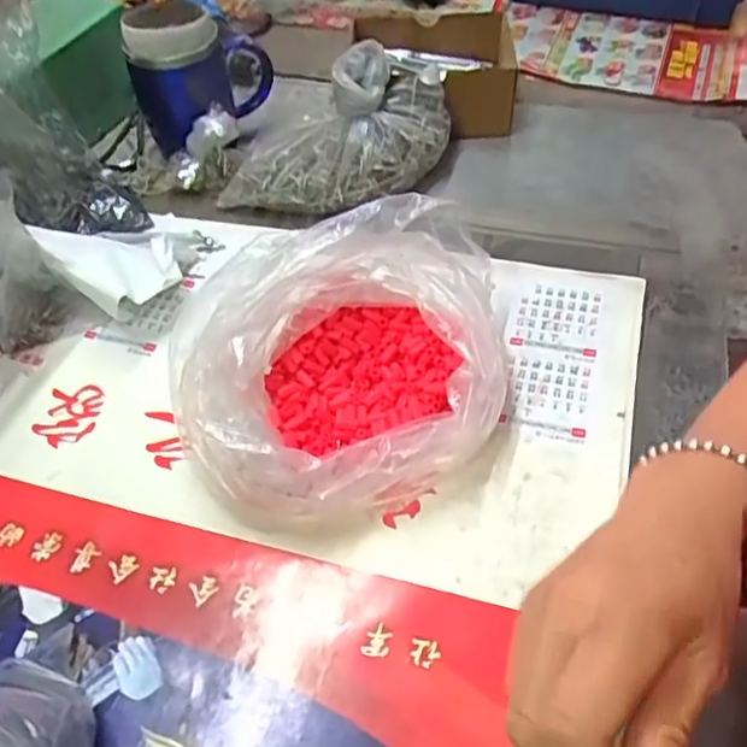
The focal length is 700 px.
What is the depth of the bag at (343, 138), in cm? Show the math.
Edges: (381, 44), (221, 208)
Real size ≈ 20.2 cm
Size in pixels = √((381 - 221)² + (208 - 44)²) = 229 px
Depth = focal length × real size / size in pixels = 700 × 20.2 / 229 = 61.7 cm
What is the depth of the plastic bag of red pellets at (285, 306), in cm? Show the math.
Edges: (169, 360), (507, 360)
Real size ≈ 22.6 cm
Size in pixels = 507 - 169 = 338 px
Depth = focal length × real size / size in pixels = 700 × 22.6 / 338 = 46.8 cm
